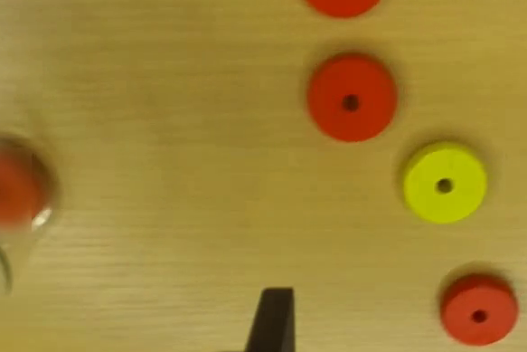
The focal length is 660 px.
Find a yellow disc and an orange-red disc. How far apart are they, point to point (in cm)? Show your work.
Yellow disc: at (432, 200), depth ≈ 29.4 cm
Orange-red disc: at (4, 185), depth ≈ 28.5 cm
Offset in the image plane ≈ 18.5 cm
Depth offset = 29.4 - 28.5 = 0.9 cm
Total distance = sqrt(offset in the image plane^2 + depth offset^2) = sqrt(18.5^2 + 0.9^2) = 18.5 cm
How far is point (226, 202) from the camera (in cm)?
31.1
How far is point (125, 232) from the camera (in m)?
0.320
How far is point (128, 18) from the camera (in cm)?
27.2
